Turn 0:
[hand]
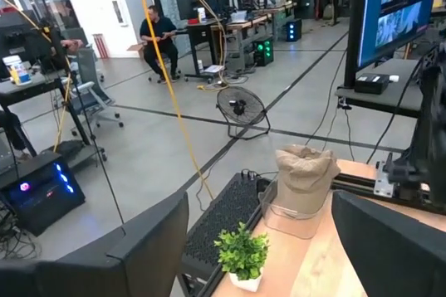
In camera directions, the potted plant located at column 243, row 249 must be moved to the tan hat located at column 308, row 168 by 18 centimetres right, 16 centimetres up and 16 centimetres forward.
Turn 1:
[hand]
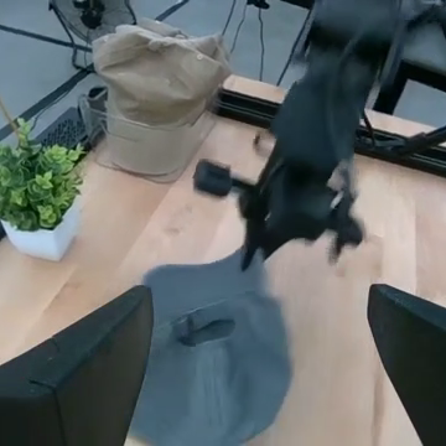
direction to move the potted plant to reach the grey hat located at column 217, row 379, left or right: right
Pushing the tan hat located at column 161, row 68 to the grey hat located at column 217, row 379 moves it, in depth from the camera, closer
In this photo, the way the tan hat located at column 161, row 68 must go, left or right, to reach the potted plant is left.
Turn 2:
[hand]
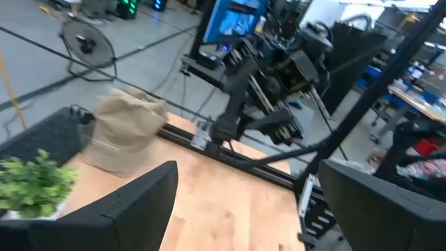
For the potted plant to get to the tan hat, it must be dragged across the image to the right.
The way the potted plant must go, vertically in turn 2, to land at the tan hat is up.
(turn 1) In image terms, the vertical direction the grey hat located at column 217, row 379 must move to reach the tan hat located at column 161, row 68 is up.
